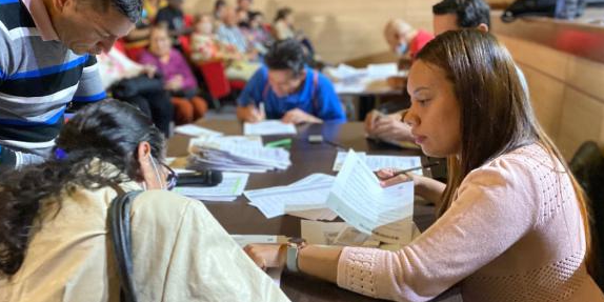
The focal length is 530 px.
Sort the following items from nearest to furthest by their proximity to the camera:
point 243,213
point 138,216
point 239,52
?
1. point 138,216
2. point 243,213
3. point 239,52

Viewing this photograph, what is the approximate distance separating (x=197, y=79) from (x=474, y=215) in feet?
15.3

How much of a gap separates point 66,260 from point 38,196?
0.11 m

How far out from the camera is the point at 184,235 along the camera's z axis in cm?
79

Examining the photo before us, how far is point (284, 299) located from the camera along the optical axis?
0.87 metres

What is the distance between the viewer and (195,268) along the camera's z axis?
796mm

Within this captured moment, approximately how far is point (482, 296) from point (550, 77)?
2129 millimetres

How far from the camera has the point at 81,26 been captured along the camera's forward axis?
1164 mm

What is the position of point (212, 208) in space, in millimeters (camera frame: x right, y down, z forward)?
(-244, 157, 1434)

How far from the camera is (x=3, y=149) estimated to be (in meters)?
1.15

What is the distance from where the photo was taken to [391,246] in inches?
45.9

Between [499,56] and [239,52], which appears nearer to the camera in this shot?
[499,56]

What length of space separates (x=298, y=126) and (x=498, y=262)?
1444 mm

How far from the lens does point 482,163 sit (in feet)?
3.47

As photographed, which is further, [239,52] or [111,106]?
[239,52]

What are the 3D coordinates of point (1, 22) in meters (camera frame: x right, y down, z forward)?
(-0.64, -0.27, 1.11)

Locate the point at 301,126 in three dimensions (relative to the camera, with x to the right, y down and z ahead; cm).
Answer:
(0, -11, 239)

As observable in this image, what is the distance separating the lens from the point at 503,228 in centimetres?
93

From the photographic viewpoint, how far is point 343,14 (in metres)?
7.10

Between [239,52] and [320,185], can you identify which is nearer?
[320,185]

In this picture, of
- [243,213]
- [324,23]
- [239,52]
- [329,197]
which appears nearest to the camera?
[329,197]

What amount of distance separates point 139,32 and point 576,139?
4200mm

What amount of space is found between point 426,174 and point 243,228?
0.65 meters
